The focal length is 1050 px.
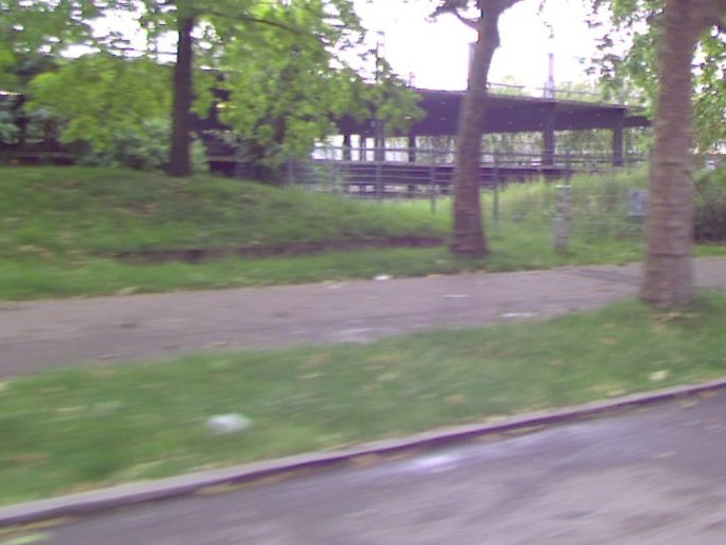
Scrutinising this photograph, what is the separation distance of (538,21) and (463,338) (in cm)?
1921

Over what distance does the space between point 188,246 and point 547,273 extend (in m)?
5.68

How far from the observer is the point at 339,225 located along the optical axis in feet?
62.7

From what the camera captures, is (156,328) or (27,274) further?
(27,274)

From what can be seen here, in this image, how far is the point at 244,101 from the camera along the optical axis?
1151 inches

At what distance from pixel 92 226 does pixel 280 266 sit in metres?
3.69

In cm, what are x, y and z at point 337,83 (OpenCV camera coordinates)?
(-65, -475, 2715)

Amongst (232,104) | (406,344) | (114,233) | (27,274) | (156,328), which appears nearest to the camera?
(406,344)

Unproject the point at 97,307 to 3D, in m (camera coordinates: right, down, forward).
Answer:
(-2.91, 0.35, 11.75)

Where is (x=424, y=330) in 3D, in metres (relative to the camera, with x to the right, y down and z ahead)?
(0.60, 0.53, 10.07)

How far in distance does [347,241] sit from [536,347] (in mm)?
9343

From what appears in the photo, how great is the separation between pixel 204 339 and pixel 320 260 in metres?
6.80

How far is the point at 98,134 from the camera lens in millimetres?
27507

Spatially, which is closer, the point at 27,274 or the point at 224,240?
the point at 27,274

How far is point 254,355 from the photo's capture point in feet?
28.3

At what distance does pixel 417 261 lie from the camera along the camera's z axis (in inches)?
636

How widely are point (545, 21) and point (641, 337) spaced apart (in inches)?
741

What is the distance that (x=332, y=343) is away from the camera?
9185 mm

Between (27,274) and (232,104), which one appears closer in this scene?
(27,274)

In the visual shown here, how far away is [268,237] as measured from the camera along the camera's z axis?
58.5 feet

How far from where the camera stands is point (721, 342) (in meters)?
9.98

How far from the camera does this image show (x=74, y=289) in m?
12.7

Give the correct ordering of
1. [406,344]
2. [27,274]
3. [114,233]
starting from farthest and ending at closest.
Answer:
[114,233], [27,274], [406,344]
